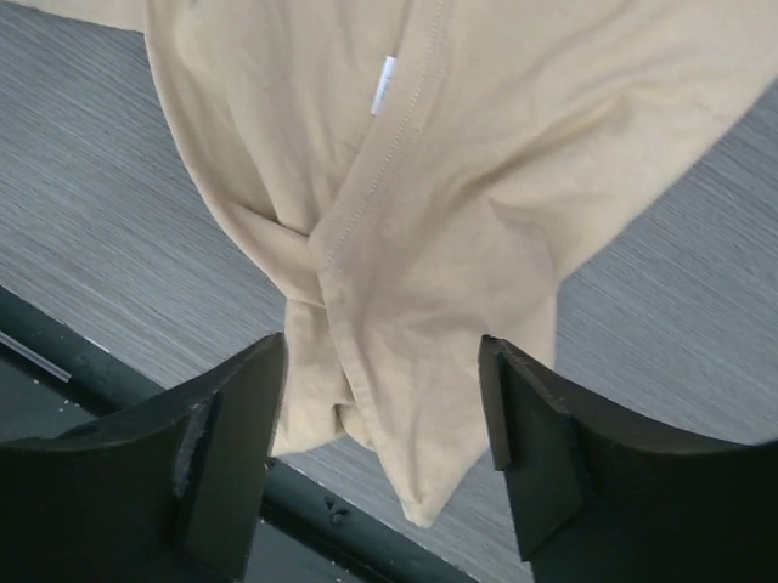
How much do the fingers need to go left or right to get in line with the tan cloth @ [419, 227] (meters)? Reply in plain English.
With respect to the gripper tips, the lateral displacement of the tan cloth @ [419, 227] is 0.018 meters right.
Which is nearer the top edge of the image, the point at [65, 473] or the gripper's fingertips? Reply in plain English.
The gripper's fingertips are nearer the top of the image than the point at [65, 473].
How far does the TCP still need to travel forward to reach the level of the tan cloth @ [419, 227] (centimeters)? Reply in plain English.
Moving straight along its axis, the tool tip reaches the level of the tan cloth @ [419, 227] after 11.3 centimeters.
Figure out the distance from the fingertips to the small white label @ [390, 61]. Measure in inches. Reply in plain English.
The Euclidean distance from the gripper fingertips to the small white label @ [390, 61] is 6.8 inches.
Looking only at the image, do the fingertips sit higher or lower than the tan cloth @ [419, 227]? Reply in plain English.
The fingertips are lower in the image.
